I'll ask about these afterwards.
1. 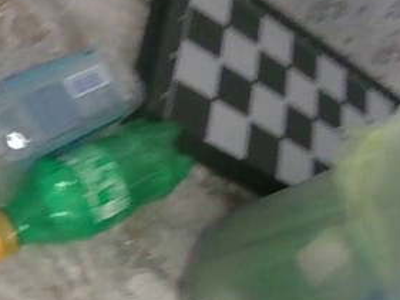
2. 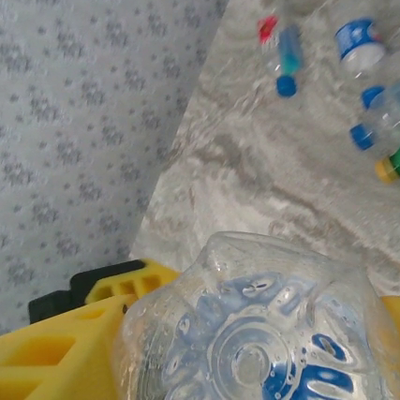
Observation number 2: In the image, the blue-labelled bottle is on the right.
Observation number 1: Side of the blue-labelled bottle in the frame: left.
